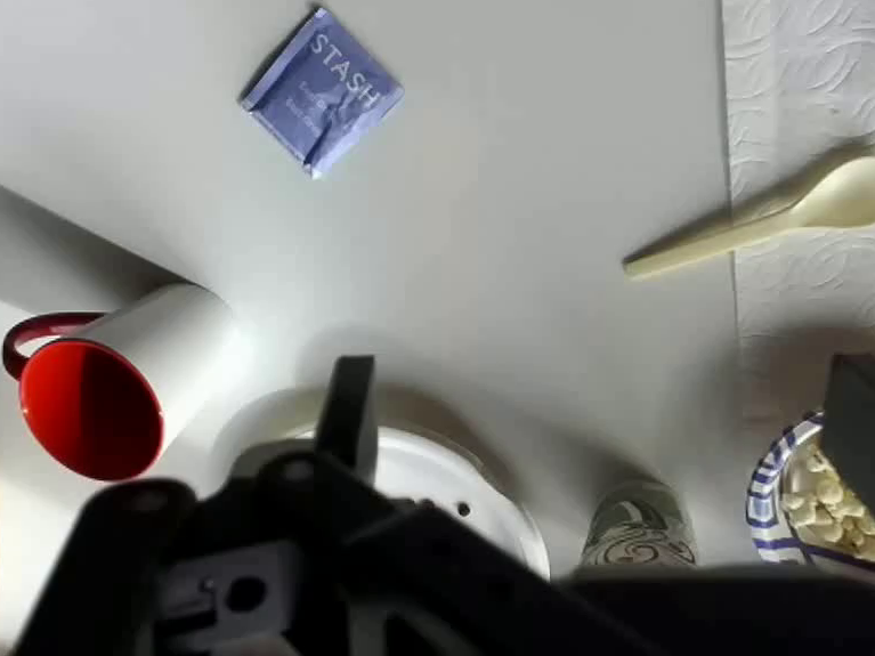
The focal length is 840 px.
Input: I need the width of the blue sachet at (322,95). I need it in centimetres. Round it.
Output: 7 centimetres
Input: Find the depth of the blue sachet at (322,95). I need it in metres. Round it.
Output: 0.47 metres
